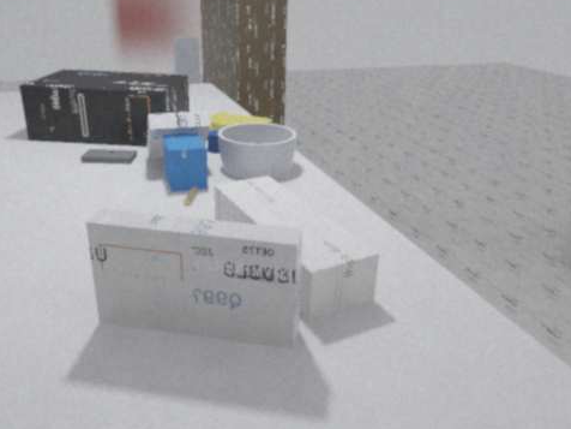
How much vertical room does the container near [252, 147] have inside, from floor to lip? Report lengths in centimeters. 4.3 cm
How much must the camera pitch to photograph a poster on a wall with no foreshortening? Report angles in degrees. 25 degrees
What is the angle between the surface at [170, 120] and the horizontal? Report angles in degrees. 49 degrees
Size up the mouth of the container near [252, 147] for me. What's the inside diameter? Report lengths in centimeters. 9.1 cm
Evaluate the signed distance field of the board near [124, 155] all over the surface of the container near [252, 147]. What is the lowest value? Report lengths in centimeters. 11.7 cm
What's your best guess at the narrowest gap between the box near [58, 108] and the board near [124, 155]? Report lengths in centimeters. 4.0 cm
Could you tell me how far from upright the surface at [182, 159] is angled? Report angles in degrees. 0 degrees
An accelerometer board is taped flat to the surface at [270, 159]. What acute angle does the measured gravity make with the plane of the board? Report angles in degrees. 5 degrees
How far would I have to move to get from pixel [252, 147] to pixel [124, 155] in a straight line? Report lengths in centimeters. 18.4 cm
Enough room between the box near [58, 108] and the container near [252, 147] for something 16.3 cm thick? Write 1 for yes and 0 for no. 0
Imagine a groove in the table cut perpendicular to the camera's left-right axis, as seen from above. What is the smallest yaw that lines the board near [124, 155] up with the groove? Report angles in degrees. 90 degrees
